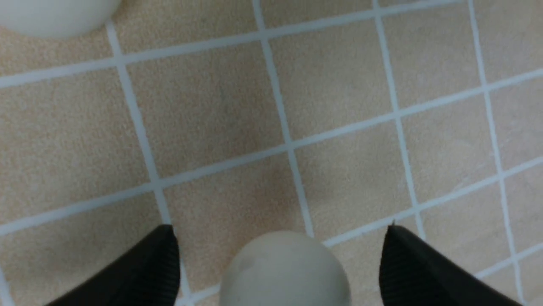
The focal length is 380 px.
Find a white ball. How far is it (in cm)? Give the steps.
Position in the image: (285, 272)
Opposite edges: (227, 268), (342, 268)
Span in pixels = 342 - 227 = 115 px
True span ~ 3.5 cm
Distance = focal length * true span / span in pixels = 380 * 3.5 / 115 = 11.6 cm
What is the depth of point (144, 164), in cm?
12.3
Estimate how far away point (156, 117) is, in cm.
12.4
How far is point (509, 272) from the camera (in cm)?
18.0
